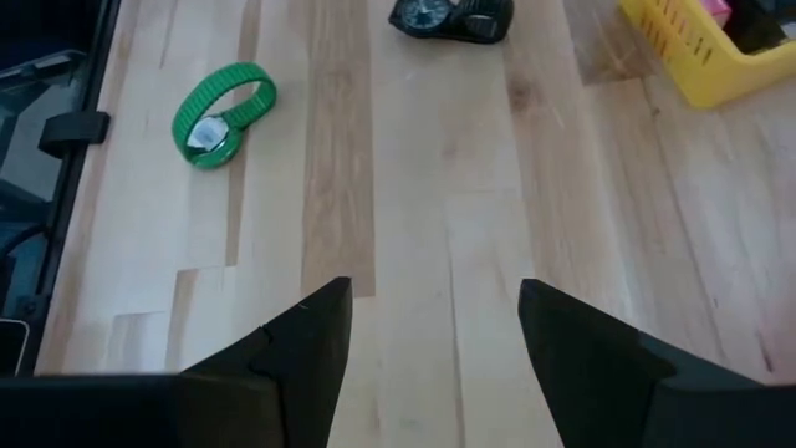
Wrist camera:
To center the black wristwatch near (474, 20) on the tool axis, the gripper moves 4 centimeters right and 9 centimeters up.
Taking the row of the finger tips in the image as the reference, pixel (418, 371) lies below it.
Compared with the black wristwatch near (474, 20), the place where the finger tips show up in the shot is lower.
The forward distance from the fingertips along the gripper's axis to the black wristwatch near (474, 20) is 19 centimeters.
